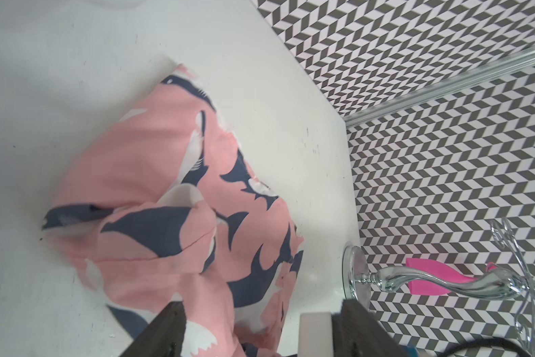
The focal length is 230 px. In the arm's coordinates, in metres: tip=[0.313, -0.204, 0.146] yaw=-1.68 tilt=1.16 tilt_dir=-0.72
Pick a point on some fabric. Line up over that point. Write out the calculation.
Fabric: at (136, 190)
Going straight down, the gripper lands at: (108, 286)
Error right in the picture ≈ -0.009 m, after correcting for the viewing angle (in raw pixels, the point is right of the landing spot)
Error up in the picture ≈ 0.059 m
Picture right, in the arm's axes = (cos(yaw), sin(yaw)) = (cos(-1.68), sin(-1.68)) = (-0.109, -0.994)
Picture up, in the arm's axes = (-sin(yaw), cos(yaw)) = (0.994, -0.109)
Move = error right × picture right + error up × picture up = -0.009 × (-0.109, -0.994) + 0.059 × (0.994, -0.109) = (0.060, 0.003) m
Goal = tip + move = (0.313, -0.204) + (0.060, 0.003) = (0.373, -0.201) m
Length of the move = √(0.060² + 0.003²) = 0.060 m
Already lined up (within 0.02 m)? 0.060 ≥ 0.02, so no
